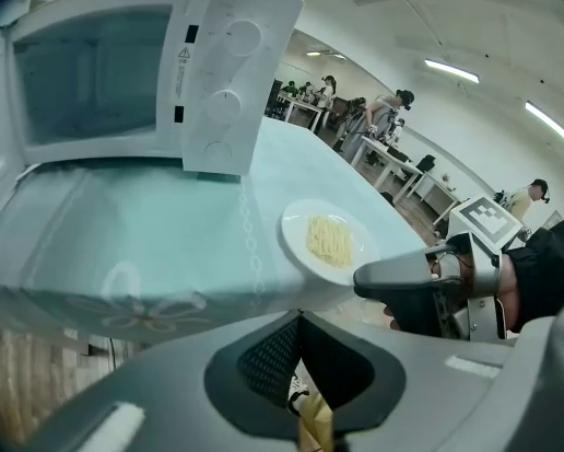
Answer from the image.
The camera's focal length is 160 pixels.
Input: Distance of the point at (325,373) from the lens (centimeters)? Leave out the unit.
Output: 7.0
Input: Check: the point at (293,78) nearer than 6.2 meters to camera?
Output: yes
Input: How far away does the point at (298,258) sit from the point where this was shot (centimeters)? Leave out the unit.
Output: 17.0
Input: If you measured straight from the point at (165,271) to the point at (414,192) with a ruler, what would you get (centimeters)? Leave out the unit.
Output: 511.4
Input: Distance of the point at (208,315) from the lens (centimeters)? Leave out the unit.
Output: 15.0
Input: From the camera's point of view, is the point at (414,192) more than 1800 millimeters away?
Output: yes
